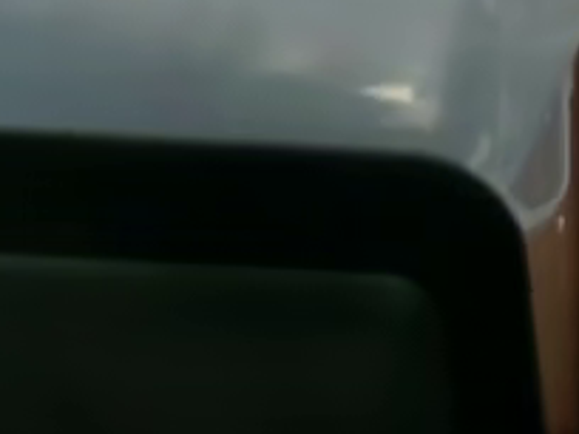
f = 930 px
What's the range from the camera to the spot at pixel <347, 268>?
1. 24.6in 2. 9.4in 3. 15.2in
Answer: 2
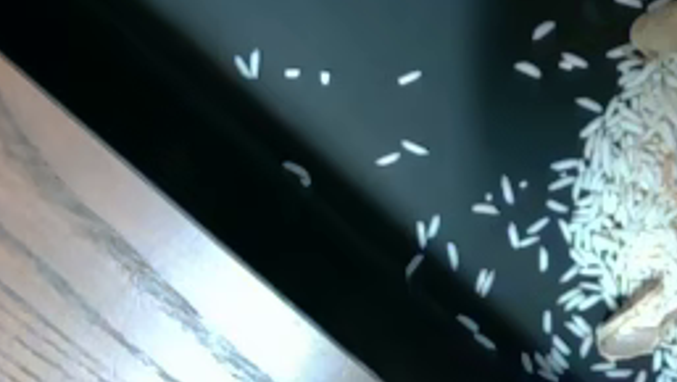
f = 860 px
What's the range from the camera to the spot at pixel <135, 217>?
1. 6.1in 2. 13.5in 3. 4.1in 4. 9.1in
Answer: 4
